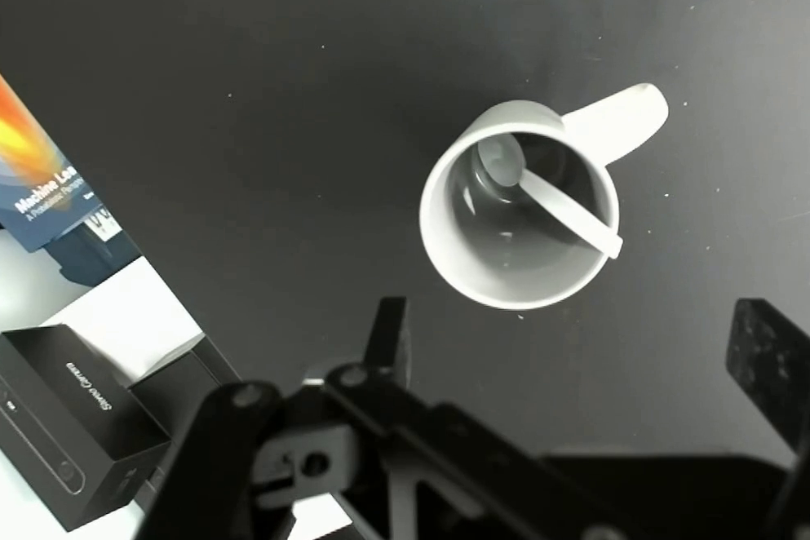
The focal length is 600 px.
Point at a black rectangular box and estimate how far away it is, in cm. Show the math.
Pixel: (68, 424)
Endpoints: (0, 336), (130, 500)
Apparent size = √((130 − 0)² + (500 − 336)²) = 209 px
Physical size ≈ 22.4 cm
Depth = focal length × physical size ÷ apparent size = 600 × 22.4 ÷ 209 = 64.3 cm
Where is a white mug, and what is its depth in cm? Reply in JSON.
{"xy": [514, 261], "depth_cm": 31.3}
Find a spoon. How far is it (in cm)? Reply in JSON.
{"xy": [500, 151], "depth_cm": 35.1}
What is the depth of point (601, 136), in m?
0.265
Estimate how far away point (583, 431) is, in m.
0.451
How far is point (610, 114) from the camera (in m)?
0.304
